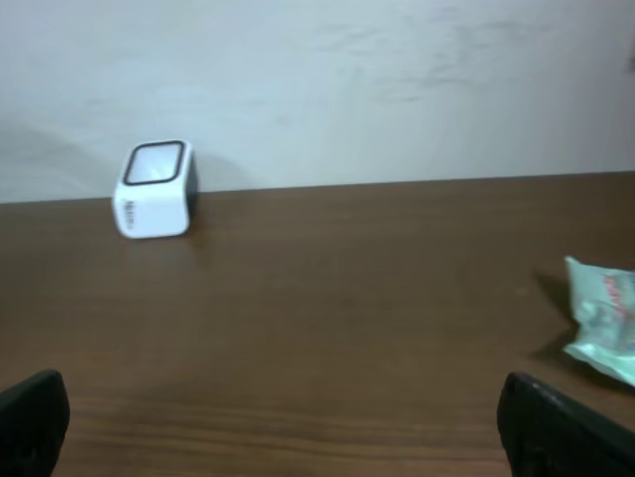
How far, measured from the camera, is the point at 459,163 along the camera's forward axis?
619 mm

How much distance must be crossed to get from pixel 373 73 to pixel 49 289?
1.537 feet

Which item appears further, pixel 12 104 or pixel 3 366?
pixel 12 104

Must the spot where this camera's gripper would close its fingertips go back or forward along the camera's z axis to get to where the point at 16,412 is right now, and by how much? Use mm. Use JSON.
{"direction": "back", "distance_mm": 21}

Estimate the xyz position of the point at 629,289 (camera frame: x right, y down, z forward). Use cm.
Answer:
(22.8, 3.7, 33.5)

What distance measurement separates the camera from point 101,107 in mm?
590

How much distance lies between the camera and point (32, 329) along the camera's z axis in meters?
0.386

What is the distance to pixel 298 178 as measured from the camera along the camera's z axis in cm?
63.4

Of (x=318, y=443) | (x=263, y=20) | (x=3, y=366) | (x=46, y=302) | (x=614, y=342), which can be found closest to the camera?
(x=318, y=443)

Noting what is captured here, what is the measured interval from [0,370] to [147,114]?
386mm

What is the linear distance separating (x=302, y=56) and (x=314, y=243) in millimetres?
248

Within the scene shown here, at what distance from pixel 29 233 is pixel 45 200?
0.398ft

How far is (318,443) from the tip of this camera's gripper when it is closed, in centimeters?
20.6

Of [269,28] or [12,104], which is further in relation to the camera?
[12,104]

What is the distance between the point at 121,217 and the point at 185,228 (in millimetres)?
81

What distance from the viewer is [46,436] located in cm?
8.3

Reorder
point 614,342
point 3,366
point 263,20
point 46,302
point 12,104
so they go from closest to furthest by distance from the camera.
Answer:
point 614,342 → point 3,366 → point 46,302 → point 263,20 → point 12,104

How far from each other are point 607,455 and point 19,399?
0.324ft

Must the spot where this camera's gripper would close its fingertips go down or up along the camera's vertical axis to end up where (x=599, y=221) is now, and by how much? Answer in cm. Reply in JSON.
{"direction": "up", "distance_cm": 5.3}

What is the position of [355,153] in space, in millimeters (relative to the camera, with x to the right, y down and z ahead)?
(52, -121, 614)

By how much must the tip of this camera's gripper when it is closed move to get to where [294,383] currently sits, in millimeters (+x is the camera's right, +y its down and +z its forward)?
(-9, 73, 224)

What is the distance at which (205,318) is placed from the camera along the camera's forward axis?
0.387m

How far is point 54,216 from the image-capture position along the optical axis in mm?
608

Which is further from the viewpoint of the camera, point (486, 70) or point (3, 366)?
point (486, 70)

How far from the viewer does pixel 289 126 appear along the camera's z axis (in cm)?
59.8

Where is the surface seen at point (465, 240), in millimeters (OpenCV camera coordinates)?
(158, 2, 480)

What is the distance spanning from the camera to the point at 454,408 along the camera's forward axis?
0.295 meters
